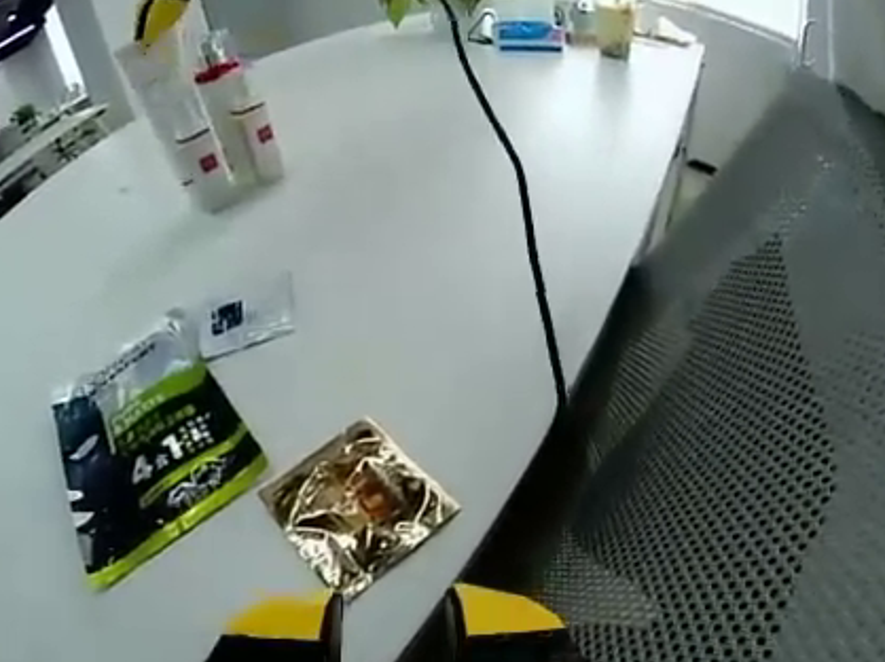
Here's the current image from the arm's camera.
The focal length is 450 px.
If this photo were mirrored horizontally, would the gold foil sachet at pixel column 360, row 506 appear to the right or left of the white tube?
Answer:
left
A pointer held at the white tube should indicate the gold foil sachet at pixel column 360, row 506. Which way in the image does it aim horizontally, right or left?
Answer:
right
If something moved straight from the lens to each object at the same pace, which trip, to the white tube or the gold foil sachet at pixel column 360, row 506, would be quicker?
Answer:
the gold foil sachet
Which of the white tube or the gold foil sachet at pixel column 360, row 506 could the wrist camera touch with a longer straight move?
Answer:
the white tube
